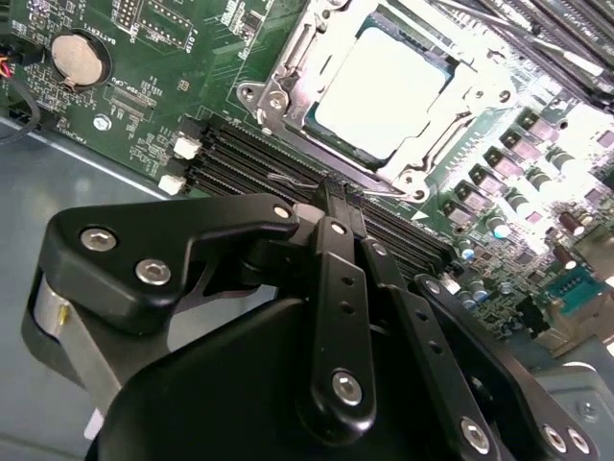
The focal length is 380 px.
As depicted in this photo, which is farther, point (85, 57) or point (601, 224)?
point (601, 224)

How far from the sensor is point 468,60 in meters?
0.151

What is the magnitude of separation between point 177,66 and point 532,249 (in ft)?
0.650

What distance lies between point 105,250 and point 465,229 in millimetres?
176

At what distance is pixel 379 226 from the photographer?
198mm

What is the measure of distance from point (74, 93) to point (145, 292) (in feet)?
0.469

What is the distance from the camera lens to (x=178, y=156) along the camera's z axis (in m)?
0.166

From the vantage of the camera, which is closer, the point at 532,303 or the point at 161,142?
the point at 161,142

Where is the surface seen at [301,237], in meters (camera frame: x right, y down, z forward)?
(-0.001, 0.003, 0.115)

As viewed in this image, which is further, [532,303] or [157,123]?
[532,303]

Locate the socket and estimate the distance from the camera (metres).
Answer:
(384, 96), 0.154 metres

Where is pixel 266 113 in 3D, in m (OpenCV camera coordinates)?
(-0.017, -0.050, 0.166)

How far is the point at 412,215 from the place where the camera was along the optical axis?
0.640ft

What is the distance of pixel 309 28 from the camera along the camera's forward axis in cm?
14.4

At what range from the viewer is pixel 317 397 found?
2.33 inches

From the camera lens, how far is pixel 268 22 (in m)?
0.149

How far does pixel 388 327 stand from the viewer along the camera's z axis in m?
0.093

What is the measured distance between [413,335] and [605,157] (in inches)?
6.14
